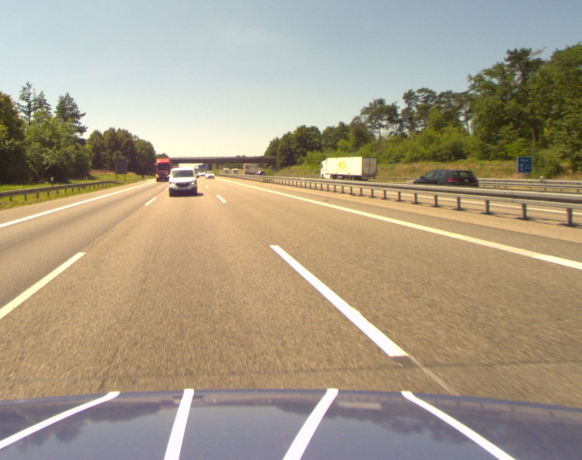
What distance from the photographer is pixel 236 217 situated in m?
14.3

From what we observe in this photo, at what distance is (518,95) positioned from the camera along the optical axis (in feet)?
244

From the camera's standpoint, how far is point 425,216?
45.8 feet

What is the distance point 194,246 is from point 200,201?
12.6m

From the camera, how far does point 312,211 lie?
15604 millimetres

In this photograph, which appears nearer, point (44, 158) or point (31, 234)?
point (31, 234)

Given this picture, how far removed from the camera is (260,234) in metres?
10.6

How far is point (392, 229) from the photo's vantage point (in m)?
11.4

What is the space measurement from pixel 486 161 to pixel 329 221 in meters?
59.1

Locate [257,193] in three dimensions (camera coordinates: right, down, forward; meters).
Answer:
(-2.20, -2.19, 25.74)

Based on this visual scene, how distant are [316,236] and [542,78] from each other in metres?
61.1

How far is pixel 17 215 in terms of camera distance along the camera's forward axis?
15711 mm

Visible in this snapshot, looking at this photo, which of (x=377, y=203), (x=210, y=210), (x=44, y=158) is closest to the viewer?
(x=210, y=210)

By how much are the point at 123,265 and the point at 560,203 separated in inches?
387

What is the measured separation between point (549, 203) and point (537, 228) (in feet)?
2.10

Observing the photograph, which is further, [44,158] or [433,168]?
[433,168]

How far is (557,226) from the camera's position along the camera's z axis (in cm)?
1217

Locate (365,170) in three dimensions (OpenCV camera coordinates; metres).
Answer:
(10.92, -9.84, 72.70)

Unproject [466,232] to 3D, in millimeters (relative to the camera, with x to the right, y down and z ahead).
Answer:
(3707, -26, 10818)

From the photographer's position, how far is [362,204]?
58.9ft

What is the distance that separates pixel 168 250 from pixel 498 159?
63.8 meters

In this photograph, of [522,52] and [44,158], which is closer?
[44,158]

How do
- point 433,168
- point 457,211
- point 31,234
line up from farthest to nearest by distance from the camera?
point 433,168 > point 457,211 > point 31,234
